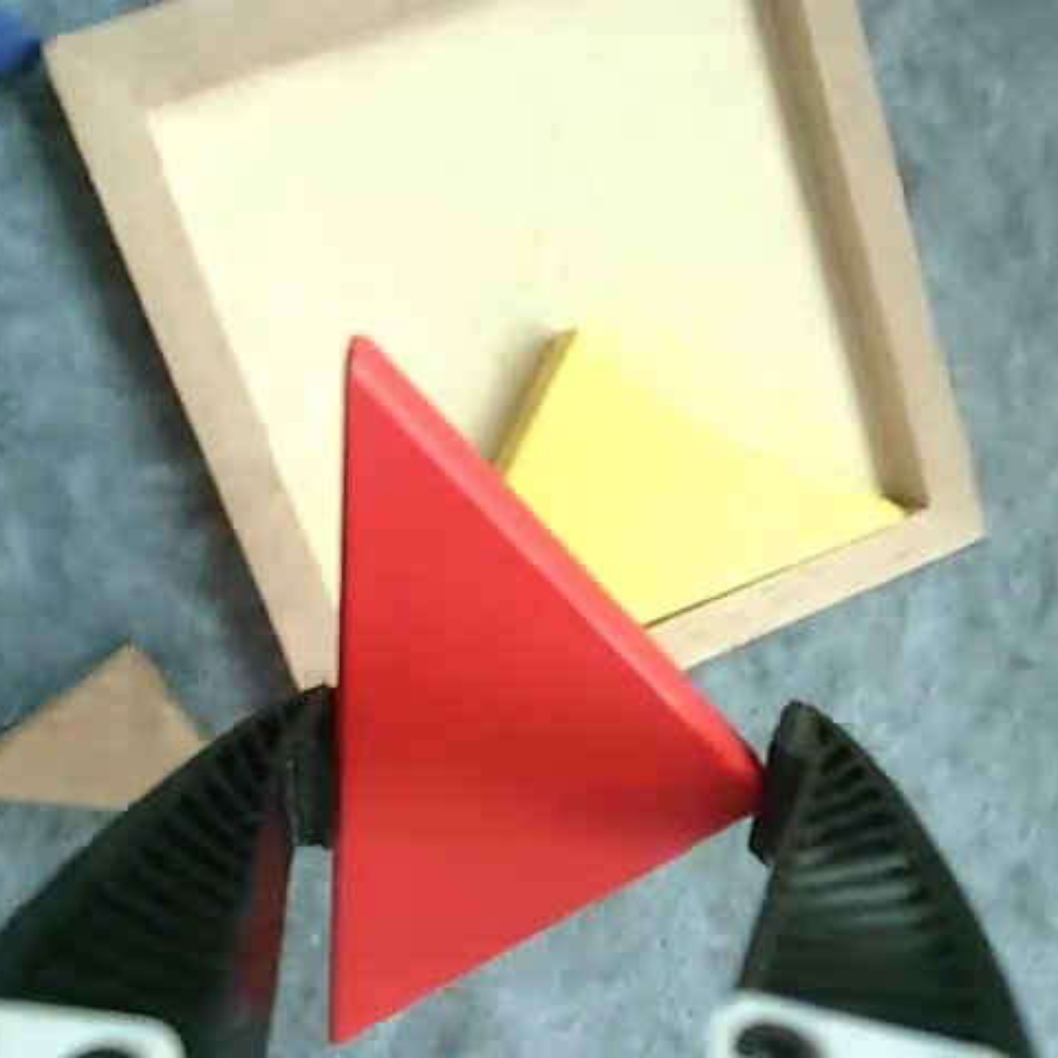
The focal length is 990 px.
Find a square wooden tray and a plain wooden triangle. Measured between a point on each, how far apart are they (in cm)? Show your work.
Square wooden tray: at (457, 181), depth ≈ 15.7 cm
Plain wooden triangle: at (117, 732), depth ≈ 15.0 cm
Difference in the image plane ≈ 9.9 cm
Depth difference = 15.7 − 15.0 = 0.7 cm
Straight-line distance = √(difference in the image plane² + depth difference²) = √(9.9² + 0.7²) = 9.9 cm
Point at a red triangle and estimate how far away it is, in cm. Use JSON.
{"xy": [534, 759], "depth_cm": 10.8}
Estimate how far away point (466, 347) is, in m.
0.160
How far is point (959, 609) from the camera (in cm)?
18.8
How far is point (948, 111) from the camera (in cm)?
17.5
